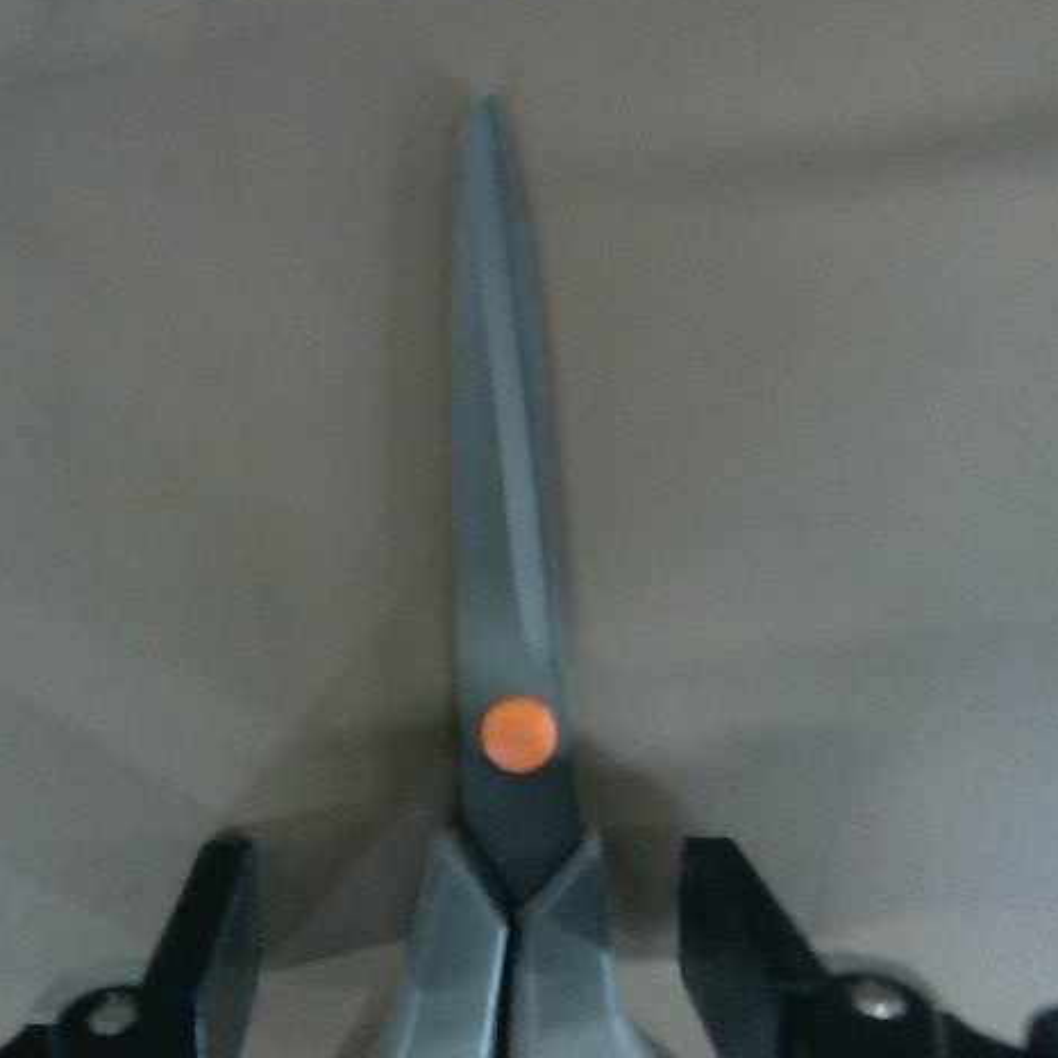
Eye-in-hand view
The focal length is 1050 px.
The blade near (523, 820) length? Tell me briefly. End to end, the blade near (523, 820) spans about 0.103 metres.
Let's figure out how wide the blade near (523, 820) is. Tell me briefly. The real-world width of the blade near (523, 820) is close to 0.013 metres.
In the actual world, the scissors near (511, 968) is how far from the blade near (523, 820)? Tell me briefly. The distance separating the scissors near (511, 968) and the blade near (523, 820) is roughly 0.021 metres.
